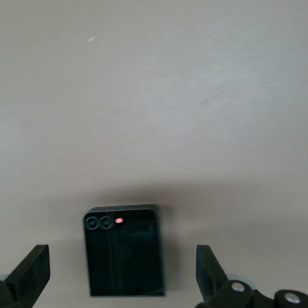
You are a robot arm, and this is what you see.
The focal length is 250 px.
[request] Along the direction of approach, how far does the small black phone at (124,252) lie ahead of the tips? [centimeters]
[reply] Close to 4.9 centimeters.
